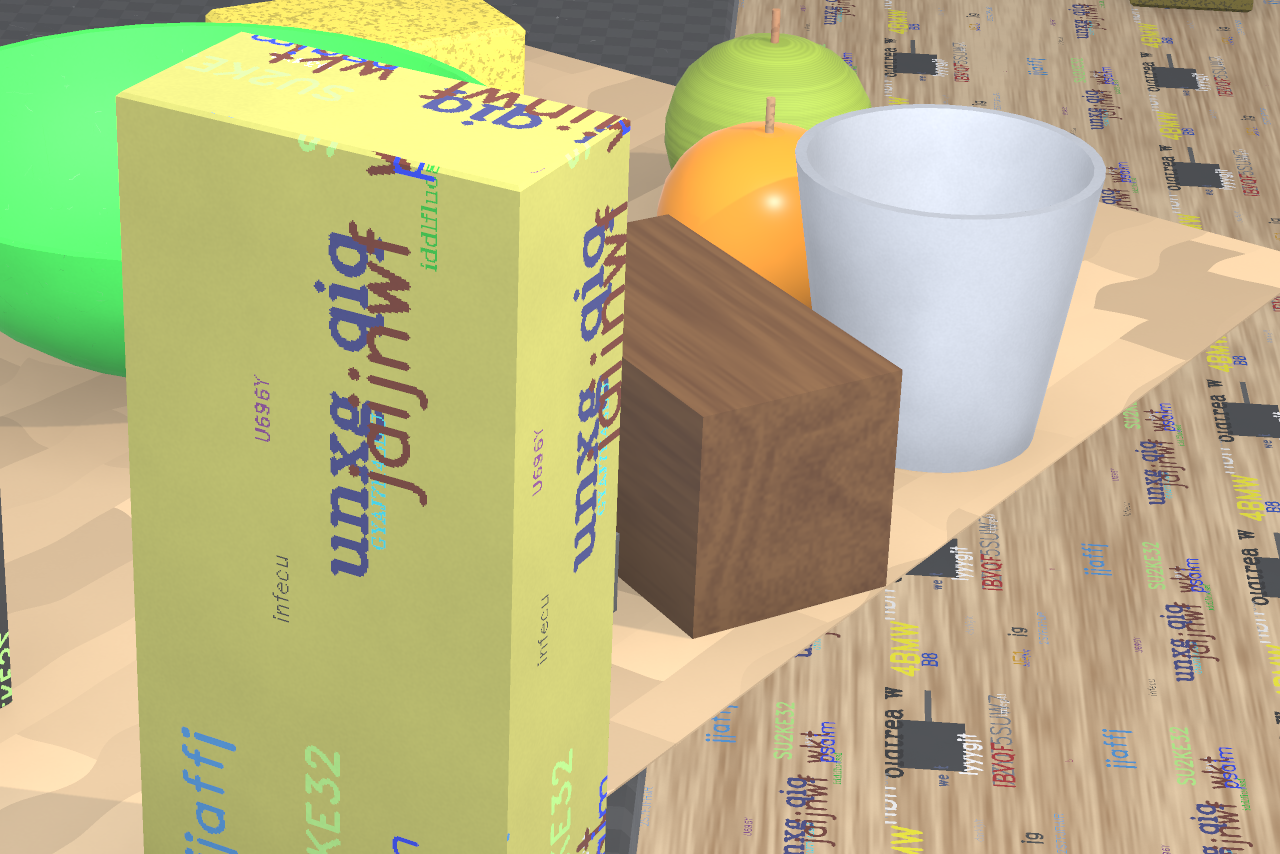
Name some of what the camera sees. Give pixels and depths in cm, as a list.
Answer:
- block (745,441): 77.1 cm

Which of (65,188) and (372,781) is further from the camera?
(65,188)

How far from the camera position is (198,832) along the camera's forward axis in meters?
0.66

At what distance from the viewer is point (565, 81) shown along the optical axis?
1122 millimetres

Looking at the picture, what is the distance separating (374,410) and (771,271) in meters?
0.33

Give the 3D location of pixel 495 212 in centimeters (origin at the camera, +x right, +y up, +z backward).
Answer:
(-2.5, 3.7, -57.2)

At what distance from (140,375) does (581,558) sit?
9.0cm

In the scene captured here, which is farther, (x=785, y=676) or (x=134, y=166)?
(x=785, y=676)

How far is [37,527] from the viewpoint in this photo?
82.6 centimetres

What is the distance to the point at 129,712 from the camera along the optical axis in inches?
29.48

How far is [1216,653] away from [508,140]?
1470mm

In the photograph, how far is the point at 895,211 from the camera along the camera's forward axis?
32.60 inches

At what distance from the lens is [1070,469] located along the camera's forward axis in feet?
7.25

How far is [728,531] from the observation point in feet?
2.56

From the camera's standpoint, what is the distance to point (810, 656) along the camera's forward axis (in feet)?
6.49

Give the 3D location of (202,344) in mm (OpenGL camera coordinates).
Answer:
(-81, 15, -615)

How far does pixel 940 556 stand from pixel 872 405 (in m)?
1.32
